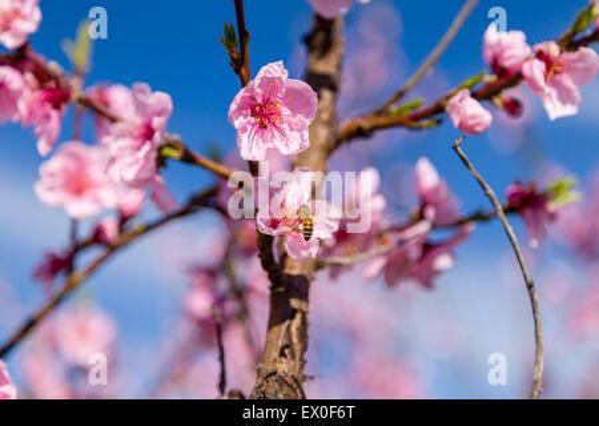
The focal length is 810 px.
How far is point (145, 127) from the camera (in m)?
0.295
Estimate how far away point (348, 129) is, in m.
0.340
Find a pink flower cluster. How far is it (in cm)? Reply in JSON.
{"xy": [418, 233], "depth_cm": 33.9}
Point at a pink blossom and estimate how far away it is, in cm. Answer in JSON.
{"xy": [358, 217], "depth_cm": 34.1}
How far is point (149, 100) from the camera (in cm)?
28.7
